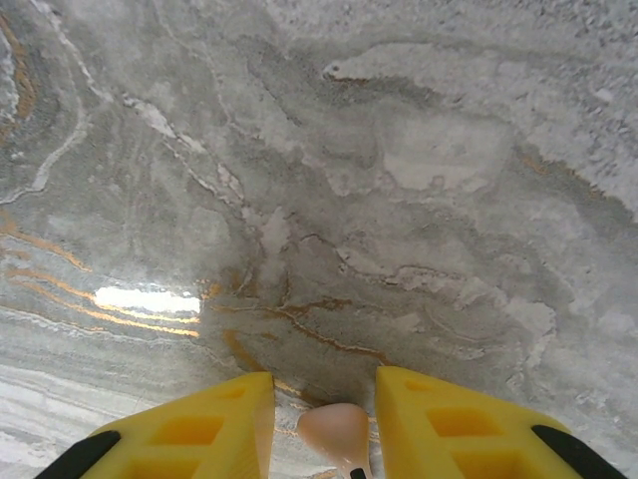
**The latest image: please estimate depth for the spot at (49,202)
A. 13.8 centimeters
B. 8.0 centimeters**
B. 8.0 centimeters

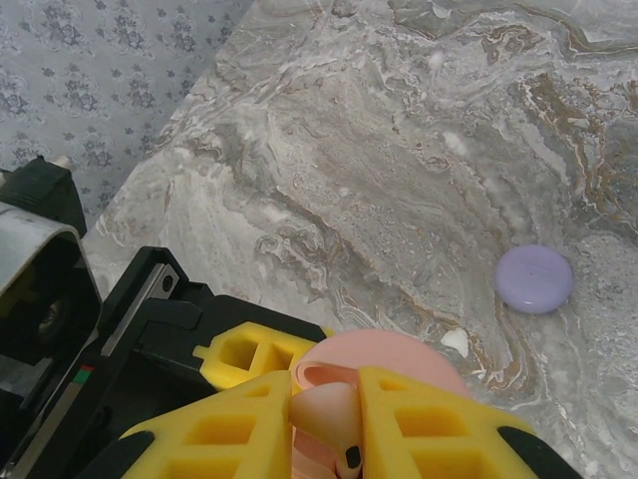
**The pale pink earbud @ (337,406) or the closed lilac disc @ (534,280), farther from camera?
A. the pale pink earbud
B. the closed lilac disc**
B. the closed lilac disc

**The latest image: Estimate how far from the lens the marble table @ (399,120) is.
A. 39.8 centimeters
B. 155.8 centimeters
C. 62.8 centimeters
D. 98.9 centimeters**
A. 39.8 centimeters

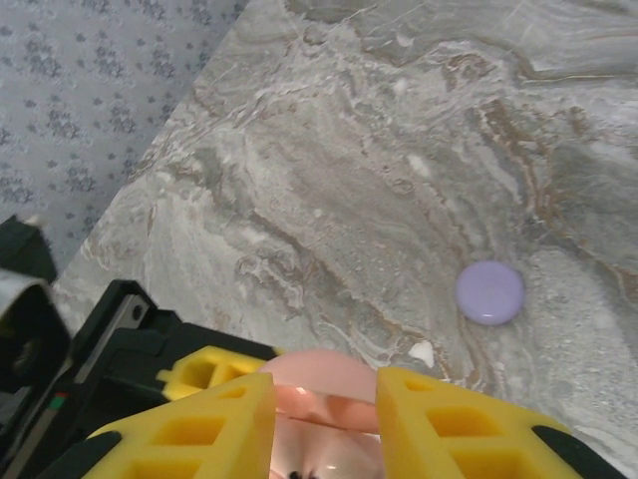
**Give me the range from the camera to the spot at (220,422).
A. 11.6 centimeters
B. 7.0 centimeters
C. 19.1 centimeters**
B. 7.0 centimeters

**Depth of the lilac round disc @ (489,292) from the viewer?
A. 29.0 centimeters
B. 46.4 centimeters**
A. 29.0 centimeters

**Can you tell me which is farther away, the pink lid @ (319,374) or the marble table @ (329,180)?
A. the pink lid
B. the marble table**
B. the marble table

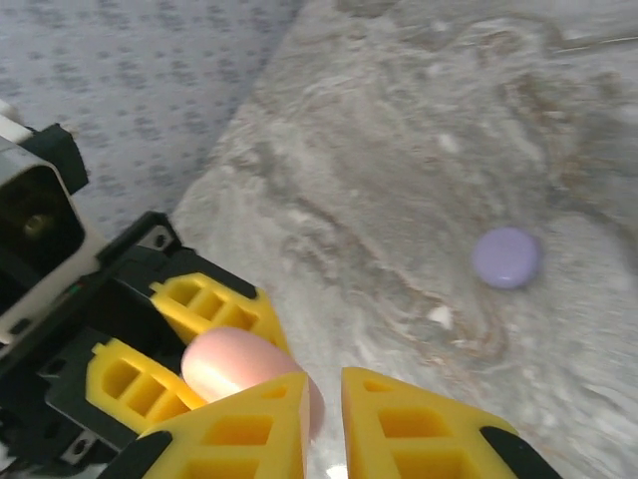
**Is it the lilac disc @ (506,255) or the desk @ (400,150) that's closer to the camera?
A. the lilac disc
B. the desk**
A. the lilac disc

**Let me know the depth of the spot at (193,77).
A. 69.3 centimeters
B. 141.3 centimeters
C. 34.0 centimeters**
A. 69.3 centimeters

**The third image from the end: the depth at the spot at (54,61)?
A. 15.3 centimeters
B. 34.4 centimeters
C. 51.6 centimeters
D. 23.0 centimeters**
C. 51.6 centimeters

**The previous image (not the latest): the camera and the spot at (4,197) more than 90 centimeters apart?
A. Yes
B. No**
B. No

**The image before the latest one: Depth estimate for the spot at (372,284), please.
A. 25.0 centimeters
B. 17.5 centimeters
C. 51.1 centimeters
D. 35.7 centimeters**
D. 35.7 centimeters

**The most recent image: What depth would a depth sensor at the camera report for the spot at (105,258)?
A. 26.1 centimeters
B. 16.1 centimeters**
B. 16.1 centimeters

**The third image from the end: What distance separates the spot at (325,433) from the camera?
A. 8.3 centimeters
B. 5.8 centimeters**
A. 8.3 centimeters

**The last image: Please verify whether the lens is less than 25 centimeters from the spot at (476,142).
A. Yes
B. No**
B. No

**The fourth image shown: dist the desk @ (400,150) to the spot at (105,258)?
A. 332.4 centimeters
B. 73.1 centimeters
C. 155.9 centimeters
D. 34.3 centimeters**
D. 34.3 centimeters

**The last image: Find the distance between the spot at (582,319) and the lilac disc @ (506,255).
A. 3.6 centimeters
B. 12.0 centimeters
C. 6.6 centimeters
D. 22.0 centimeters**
C. 6.6 centimeters

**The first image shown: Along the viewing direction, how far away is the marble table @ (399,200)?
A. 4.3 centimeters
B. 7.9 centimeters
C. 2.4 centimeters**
B. 7.9 centimeters

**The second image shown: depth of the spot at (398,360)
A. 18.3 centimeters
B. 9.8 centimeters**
B. 9.8 centimeters

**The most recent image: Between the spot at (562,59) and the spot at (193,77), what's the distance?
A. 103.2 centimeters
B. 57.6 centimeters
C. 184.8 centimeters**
B. 57.6 centimeters

